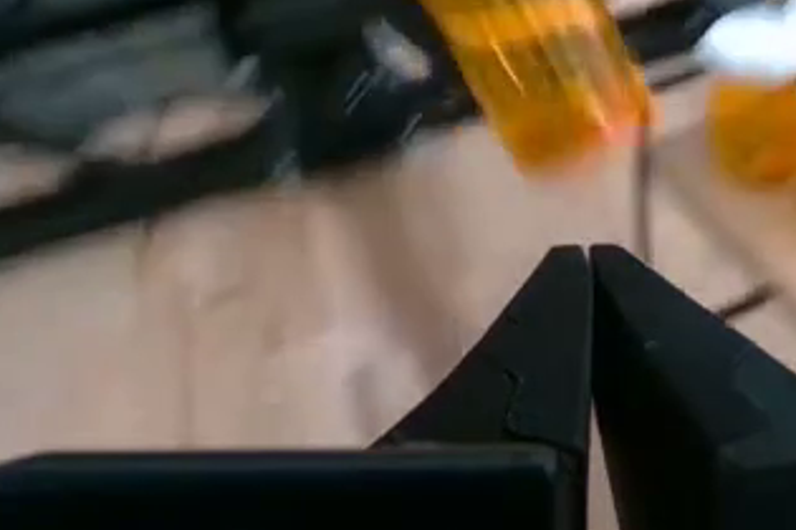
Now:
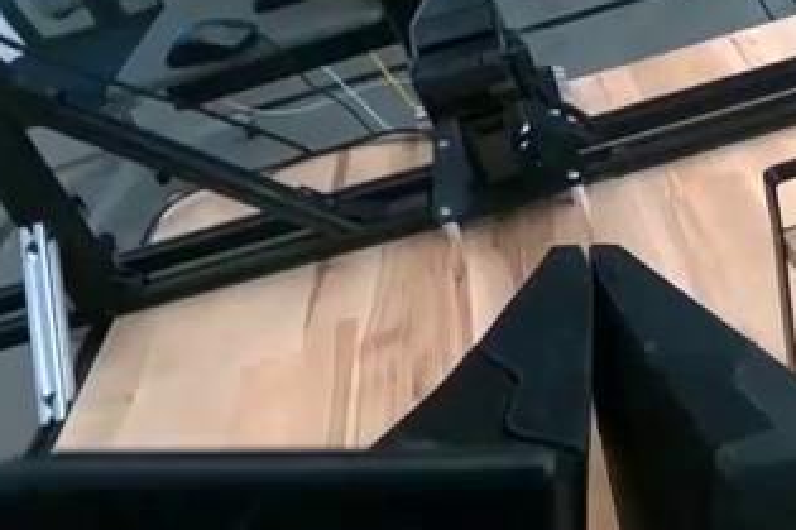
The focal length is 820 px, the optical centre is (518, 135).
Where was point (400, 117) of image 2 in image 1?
[210, 78]
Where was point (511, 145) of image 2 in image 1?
[346, 97]
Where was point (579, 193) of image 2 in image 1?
[414, 142]
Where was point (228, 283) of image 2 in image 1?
[32, 252]
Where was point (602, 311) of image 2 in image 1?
on the gripper
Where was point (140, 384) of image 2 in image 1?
out of view
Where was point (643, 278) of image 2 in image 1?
on the gripper
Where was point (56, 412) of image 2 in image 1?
out of view
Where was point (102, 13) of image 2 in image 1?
out of view
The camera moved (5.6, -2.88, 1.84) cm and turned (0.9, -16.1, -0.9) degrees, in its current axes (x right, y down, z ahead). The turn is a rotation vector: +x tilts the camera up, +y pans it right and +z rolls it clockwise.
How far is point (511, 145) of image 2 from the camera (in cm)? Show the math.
In image 1: (346, 97)
Lens distortion: small
With the camera's turn undone = (346, 97) rotated by (-0.9, 16.1, 0.9) degrees = (580, 110)
Disparity in x = 580 - 511 = 69 px
Pixels from centre = 580 - 518 = 62 px
Depth = (focal length * move right - pixels from centre * move ahead) / disparity = (820 * 5.6 - 62 * 1.84) / 69 = (4592 - 114.08) / 69 = 4477.92 / 69 = 64.9 cm
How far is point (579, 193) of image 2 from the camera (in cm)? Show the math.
In image 1: (414, 142)
Lens distortion: small
With the camera's turn undone = (414, 142) rotated by (-0.9, 16.1, 0.9) degrees = (646, 155)
Disparity in x = 646 - 579 = 67 px
Pixels from centre = 646 - 518 = 128 px
Depth = (focal length * move right - pixels from centre * move ahead) / disparity = (820 * 5.6 - 128 * 1.84) / 67 = (4592 - 235.52) / 67 = 4356.48 / 67 = 65.0 cm
